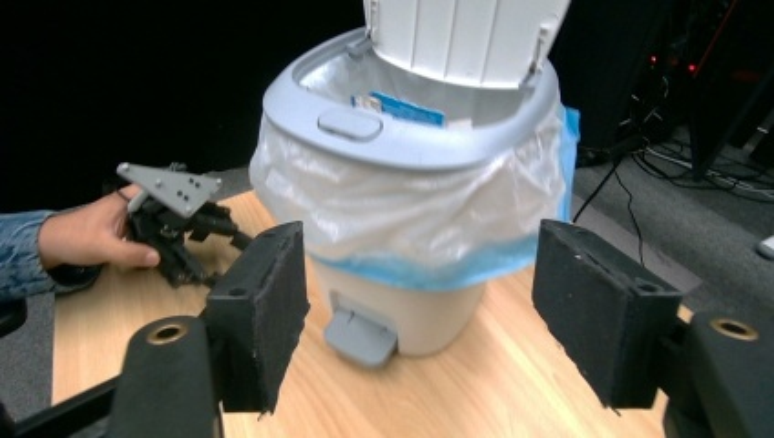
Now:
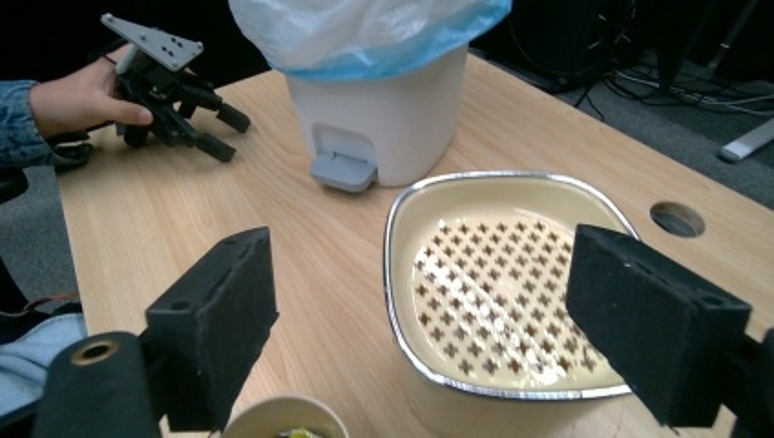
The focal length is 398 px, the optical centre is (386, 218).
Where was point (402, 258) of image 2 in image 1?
out of view
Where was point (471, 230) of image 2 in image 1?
out of view
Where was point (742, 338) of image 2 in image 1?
on the gripper
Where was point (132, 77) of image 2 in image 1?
[143, 216]
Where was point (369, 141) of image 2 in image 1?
[392, 319]
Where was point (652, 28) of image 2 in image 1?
[685, 106]
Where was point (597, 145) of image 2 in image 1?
hidden
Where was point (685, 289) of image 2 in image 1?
on the gripper
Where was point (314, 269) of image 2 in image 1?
out of view
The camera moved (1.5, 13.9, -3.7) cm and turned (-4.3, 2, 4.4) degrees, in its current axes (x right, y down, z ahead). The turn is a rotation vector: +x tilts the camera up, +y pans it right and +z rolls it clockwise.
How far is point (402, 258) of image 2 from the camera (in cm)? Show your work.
Same point in image 1: out of view, so can't triangulate
Depth by eye ≈ 23.9 cm
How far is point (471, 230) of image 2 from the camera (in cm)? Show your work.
Same point in image 1: out of view, so can't triangulate
Depth by eye ≈ 26.3 cm
